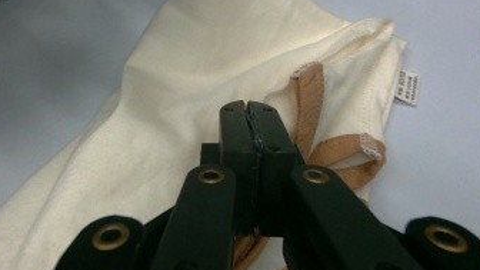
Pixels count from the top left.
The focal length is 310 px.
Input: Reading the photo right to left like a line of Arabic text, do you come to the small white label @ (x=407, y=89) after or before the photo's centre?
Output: before
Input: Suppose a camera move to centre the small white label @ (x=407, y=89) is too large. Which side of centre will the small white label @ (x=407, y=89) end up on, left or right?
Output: left
